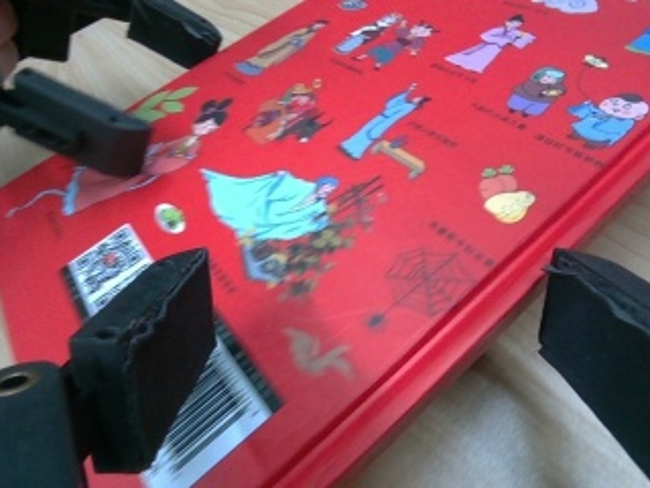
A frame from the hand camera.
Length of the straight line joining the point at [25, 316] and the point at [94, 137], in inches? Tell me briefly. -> 2.3 inches
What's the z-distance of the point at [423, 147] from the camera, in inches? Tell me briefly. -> I'd estimate 4.8 inches.
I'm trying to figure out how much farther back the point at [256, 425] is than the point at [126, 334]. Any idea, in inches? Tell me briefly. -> The point at [256, 425] sits 0.8 inches further back.
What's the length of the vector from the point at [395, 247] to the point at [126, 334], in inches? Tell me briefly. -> It's about 2.3 inches.
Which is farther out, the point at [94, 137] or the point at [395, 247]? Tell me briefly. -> The point at [94, 137], by depth.
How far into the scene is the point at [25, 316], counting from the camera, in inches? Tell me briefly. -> It's roughly 5.3 inches from the lens.
